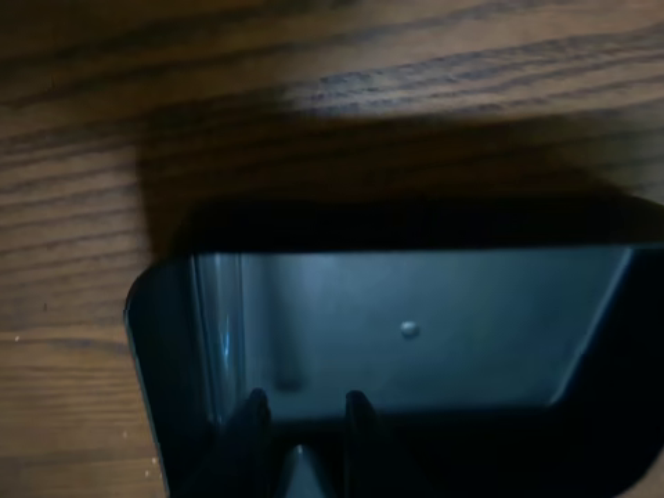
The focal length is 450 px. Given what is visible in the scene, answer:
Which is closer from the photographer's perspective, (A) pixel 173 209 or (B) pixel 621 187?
(A) pixel 173 209

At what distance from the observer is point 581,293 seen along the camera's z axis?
0.182m

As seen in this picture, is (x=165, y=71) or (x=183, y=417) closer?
(x=165, y=71)

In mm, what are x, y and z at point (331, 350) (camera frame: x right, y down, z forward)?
(0, 41, 179)

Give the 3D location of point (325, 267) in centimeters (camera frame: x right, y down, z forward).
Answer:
(-0.2, 0.7, 15.9)

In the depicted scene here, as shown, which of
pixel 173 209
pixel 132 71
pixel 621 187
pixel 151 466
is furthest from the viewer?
pixel 151 466

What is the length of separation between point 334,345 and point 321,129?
0.086 metres

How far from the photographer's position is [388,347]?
18.3 cm

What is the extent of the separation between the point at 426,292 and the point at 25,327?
0.486ft

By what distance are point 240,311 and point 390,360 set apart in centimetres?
6.7

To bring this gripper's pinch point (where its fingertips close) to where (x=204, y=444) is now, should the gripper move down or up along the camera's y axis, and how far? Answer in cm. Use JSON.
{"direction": "down", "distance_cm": 4.3}

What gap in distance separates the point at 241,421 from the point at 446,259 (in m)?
0.107

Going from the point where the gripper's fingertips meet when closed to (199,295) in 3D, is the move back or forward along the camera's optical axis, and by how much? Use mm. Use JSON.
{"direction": "forward", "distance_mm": 56}

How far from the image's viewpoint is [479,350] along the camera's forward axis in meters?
0.191

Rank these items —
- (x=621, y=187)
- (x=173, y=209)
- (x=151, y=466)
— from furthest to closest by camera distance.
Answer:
1. (x=151, y=466)
2. (x=621, y=187)
3. (x=173, y=209)

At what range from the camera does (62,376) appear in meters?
0.170

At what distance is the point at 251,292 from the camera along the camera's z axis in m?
0.159

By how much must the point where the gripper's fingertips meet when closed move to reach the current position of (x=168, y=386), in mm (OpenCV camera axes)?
(-46, 7, 41)

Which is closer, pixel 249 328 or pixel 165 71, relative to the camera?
pixel 165 71

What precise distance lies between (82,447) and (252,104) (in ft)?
0.557

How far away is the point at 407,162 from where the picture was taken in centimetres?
14.4

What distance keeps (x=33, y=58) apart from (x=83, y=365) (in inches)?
4.41

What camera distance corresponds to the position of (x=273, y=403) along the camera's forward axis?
19.1 cm

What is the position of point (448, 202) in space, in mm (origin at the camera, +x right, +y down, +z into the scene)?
(39, -15, 152)

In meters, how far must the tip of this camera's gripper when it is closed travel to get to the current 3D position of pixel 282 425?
0.110

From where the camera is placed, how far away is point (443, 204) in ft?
0.496

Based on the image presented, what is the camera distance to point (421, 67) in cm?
13.0
